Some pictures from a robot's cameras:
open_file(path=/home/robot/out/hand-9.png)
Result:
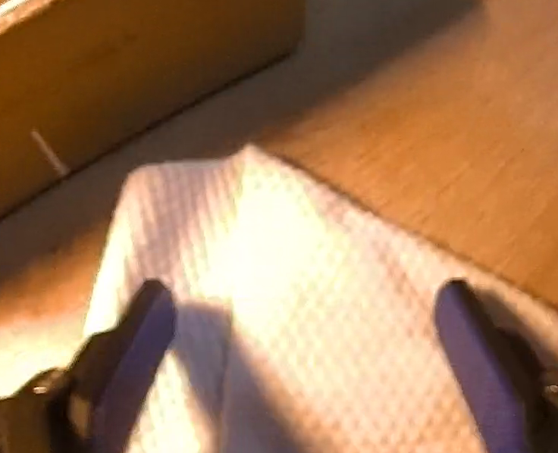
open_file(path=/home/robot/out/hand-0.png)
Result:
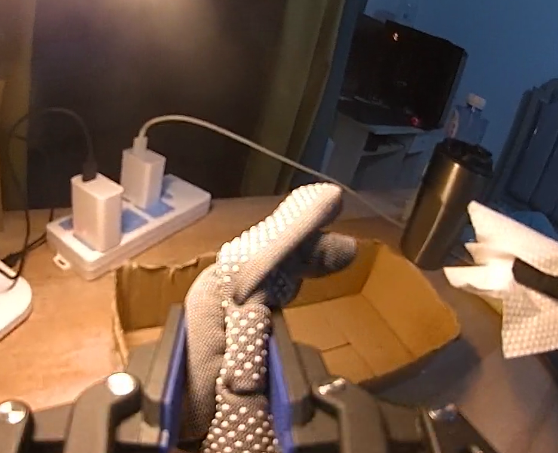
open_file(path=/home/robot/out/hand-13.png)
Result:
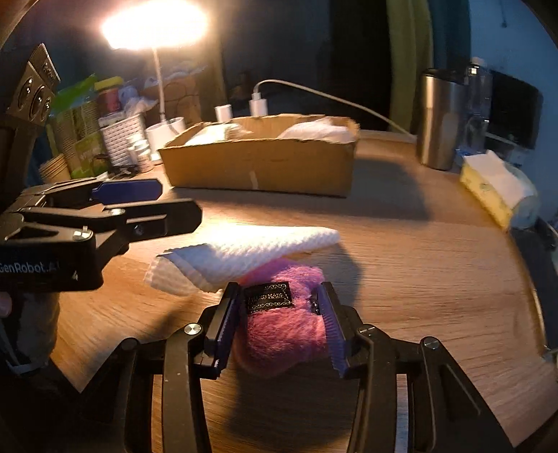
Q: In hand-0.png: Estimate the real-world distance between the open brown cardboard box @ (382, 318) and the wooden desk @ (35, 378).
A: 12.6 in
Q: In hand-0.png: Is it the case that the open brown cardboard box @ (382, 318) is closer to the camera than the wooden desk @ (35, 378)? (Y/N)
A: N
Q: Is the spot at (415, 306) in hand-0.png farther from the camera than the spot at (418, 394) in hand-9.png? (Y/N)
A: Y
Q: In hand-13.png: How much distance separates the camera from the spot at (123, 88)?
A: 13.3 in
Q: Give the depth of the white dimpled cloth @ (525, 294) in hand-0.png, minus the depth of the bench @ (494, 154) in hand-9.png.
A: 1.6 in
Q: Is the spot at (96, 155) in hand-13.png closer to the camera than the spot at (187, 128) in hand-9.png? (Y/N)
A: N
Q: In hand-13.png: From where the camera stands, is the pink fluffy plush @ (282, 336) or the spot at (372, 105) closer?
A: the pink fluffy plush @ (282, 336)
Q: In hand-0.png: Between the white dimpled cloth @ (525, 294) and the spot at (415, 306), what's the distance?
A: 5.6 in
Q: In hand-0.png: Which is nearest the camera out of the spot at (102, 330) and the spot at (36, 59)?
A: the spot at (102, 330)
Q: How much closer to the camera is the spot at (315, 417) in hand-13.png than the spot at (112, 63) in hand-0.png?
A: 19.4 in
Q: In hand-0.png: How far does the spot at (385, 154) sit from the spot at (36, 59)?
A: 57.1 in
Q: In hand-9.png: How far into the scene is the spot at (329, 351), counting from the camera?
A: 4.7 in
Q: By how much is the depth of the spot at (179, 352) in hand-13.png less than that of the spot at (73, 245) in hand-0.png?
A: 9.0 in
